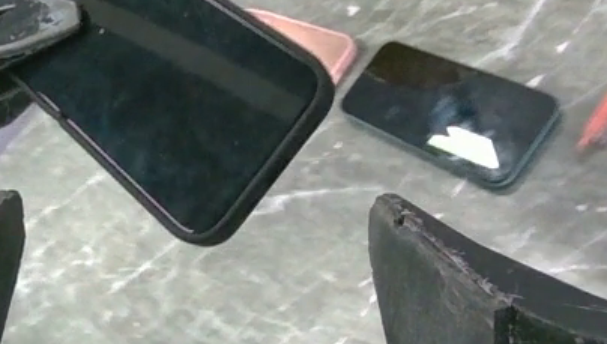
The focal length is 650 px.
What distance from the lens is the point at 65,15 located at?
0.25 meters

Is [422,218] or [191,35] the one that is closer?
[422,218]

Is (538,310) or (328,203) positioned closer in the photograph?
(538,310)

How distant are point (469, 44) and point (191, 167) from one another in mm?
322

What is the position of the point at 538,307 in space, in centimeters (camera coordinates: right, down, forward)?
(2.8, 1.6, 8.5)

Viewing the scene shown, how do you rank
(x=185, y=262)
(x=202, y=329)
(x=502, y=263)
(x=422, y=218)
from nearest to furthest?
1. (x=502, y=263)
2. (x=422, y=218)
3. (x=202, y=329)
4. (x=185, y=262)

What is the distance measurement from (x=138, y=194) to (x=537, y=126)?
28.3 cm

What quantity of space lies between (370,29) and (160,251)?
25.3 centimetres

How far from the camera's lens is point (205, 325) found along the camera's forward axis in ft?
1.57

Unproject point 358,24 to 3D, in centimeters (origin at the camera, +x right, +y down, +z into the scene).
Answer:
(4.4, -12.4, 55.1)

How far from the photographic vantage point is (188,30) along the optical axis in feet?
0.76

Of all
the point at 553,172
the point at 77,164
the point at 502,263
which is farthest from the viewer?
the point at 77,164

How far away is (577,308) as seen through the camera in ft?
0.28

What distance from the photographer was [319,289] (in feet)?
1.47

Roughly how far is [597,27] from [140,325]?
0.39 m

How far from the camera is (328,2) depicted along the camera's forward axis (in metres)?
0.58

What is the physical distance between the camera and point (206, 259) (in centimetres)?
50.8

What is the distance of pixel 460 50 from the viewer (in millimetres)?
486

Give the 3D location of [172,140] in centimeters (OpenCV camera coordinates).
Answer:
(-4.6, -1.1, 22.5)

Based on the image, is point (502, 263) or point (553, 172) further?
point (553, 172)

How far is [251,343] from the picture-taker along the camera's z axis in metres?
0.45

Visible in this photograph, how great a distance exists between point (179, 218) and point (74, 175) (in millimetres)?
474

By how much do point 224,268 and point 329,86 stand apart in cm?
30.6
